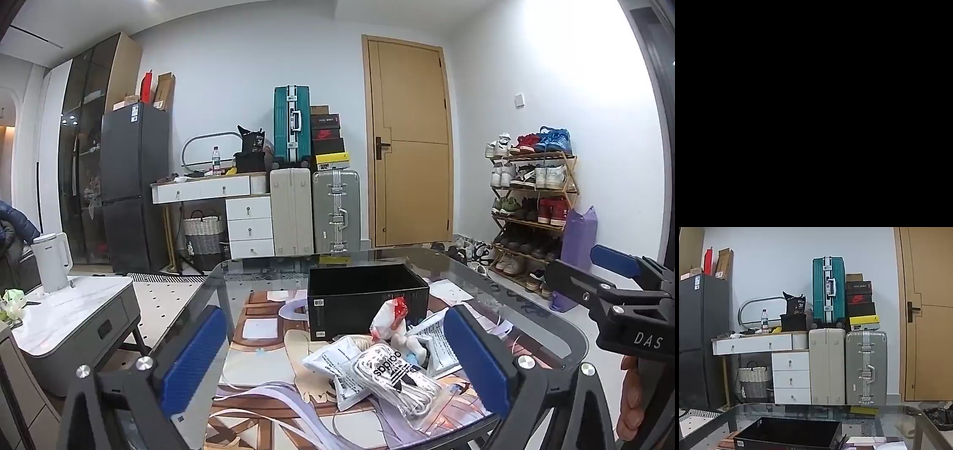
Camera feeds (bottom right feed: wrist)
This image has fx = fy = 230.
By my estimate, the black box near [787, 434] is 0.43 m from the camera.
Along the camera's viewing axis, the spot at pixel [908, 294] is 2.22 m out.
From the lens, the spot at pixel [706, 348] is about 2.13 m away.
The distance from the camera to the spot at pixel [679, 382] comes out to 2.18 m.
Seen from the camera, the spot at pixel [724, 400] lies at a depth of 2.29 m.
